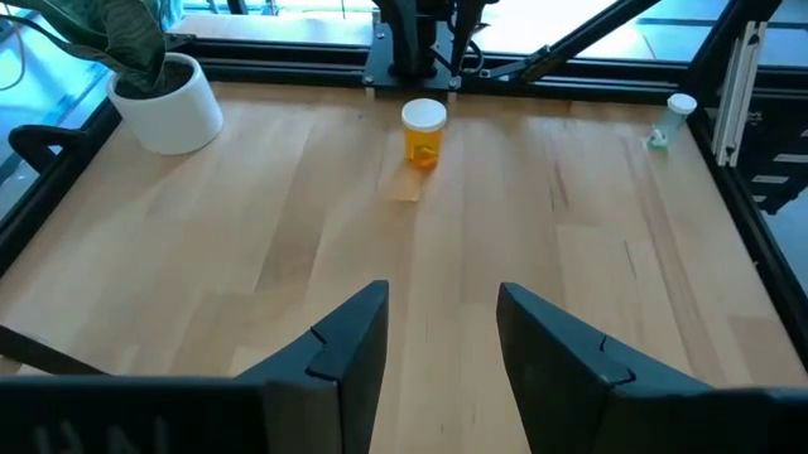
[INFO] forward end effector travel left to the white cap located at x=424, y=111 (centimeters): 34.3
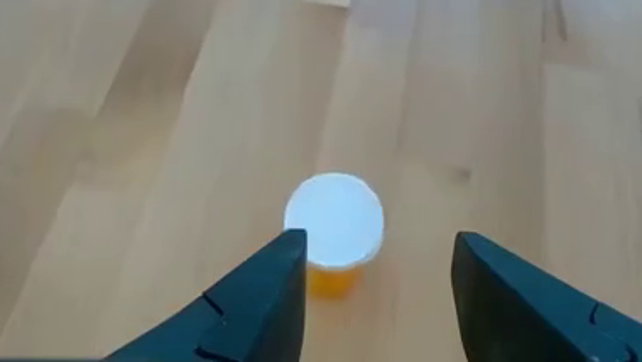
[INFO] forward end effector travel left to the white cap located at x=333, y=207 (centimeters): 13.5
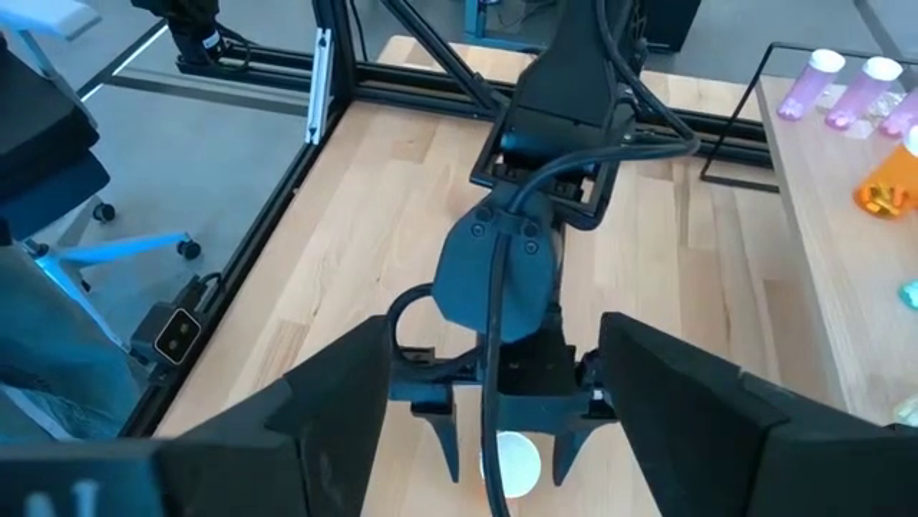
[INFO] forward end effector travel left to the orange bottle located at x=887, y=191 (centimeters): 28.1
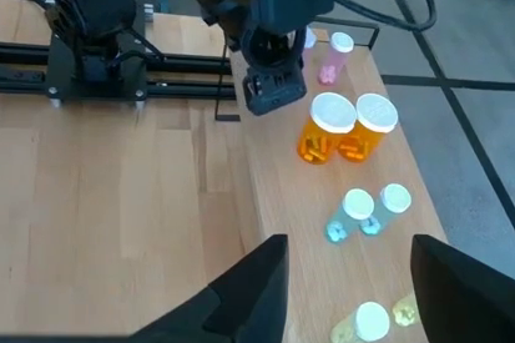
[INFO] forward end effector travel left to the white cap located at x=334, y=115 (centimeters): 29.3
